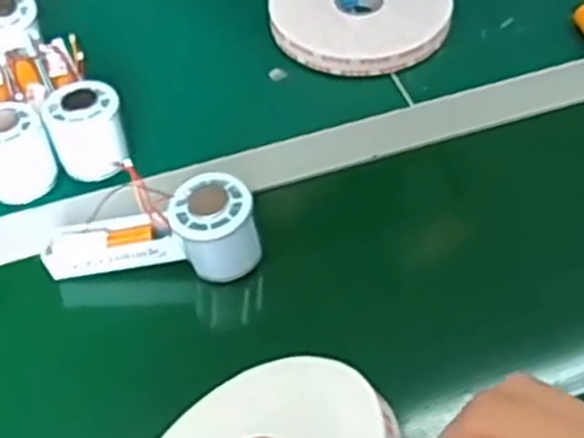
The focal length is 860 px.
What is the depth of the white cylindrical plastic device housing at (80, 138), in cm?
67.0
